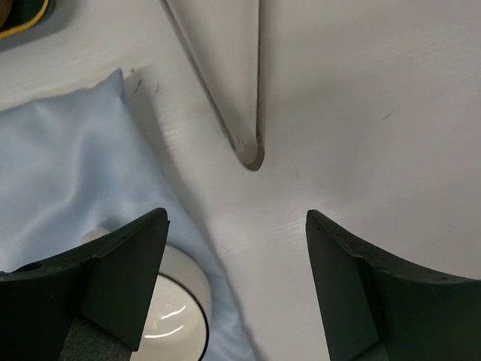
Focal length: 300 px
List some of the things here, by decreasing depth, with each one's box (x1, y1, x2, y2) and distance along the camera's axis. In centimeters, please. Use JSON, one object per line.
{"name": "metal tongs", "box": [160, 0, 265, 171], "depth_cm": 24.1}
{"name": "white mug", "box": [83, 229, 211, 361], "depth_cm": 24.1}
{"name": "light blue cloth", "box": [0, 71, 255, 361], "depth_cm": 20.1}

